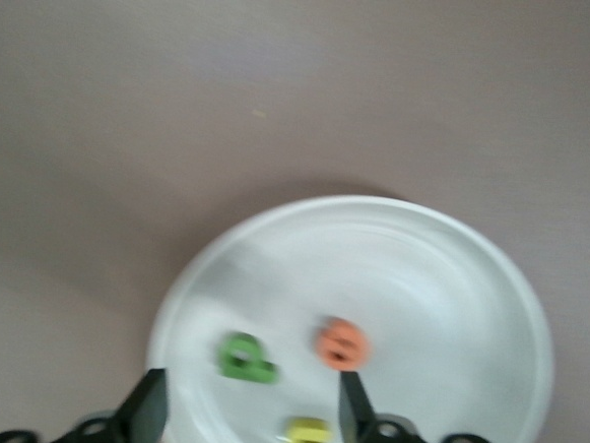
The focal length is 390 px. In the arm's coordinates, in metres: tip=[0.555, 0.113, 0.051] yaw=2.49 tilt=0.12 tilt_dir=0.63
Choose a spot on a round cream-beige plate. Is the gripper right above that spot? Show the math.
Round cream-beige plate: pixel (463, 255)
Where the gripper would land: (264, 333)
Error right in the picture ≈ 0.100 m
Error up in the picture ≈ 0.046 m
Picture right, in the arm's axes = (cos(yaw), sin(yaw)) = (cos(2.49), sin(2.49)) = (-0.795, 0.606)
Picture up, in the arm's axes = (-sin(yaw), cos(yaw)) = (-0.606, -0.795)
Move = error right × picture right + error up × picture up = 0.100 × (-0.795, 0.606) + 0.046 × (-0.606, -0.795) = (-0.107, 0.024) m
Target = tip + move = (0.555, 0.113) + (-0.107, 0.024) = (0.448, 0.137) m
Distance to move = √((-0.107)² + 0.024²) = 0.110 m
Lined up (within 0.02 m)? 0.110 ≥ 0.02, so no
